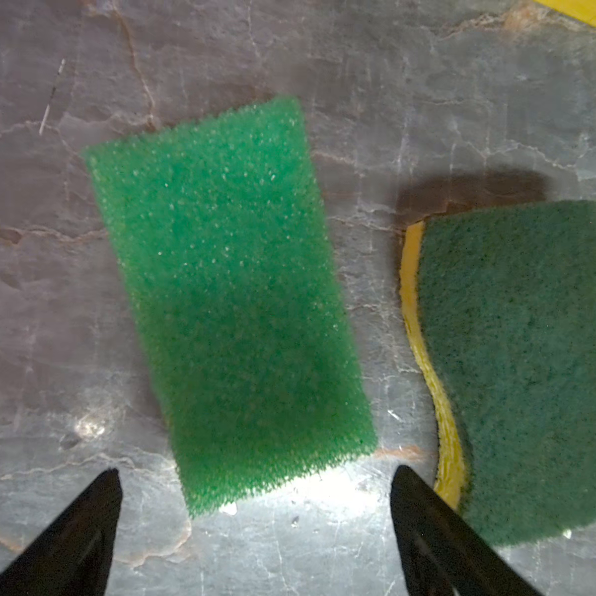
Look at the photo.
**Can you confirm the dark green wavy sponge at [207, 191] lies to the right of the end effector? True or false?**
false

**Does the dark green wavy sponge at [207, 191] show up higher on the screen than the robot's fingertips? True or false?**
True.

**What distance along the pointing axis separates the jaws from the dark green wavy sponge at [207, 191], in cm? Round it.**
Approx. 4 centimeters.

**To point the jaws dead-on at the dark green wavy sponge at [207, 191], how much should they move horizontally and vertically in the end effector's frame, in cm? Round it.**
Left 1 centimeter, then up 7 centimeters.

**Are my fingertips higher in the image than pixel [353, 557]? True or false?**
True.

